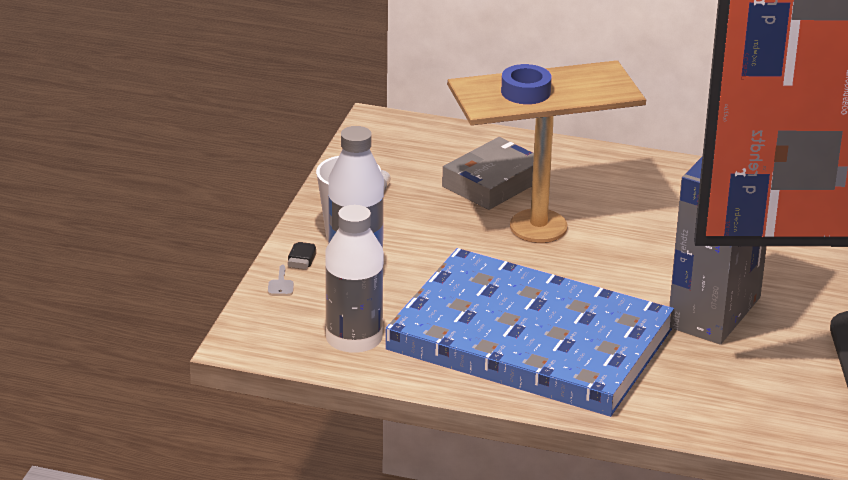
(1) Can you estimate how far the plug at pixel <301, 255> is from the box at pixel <490, 173>?
Solution: 0.24 meters
(2) Is the distance from the camera to the surface at <451, 44> smaller than the distance from the camera to the bottle at pixel <354, 283>? True or false?
Solution: false
(3) the camera and the box at pixel <490, 173> more than 1 meter apart? True or false?
Solution: true
(4) please estimate depth for the surface at <563, 369>
Solution: 2.07 meters
(5) Give me the depth of the key at pixel <281, 285>.
Solution: 2.22 meters
(6) camera to the plug at pixel <301, 255> distance pls
Solution: 2.25 meters
(7) Work out how far the surface at <374, 302> is from the camera's viewpoint.
Solution: 2.11 meters
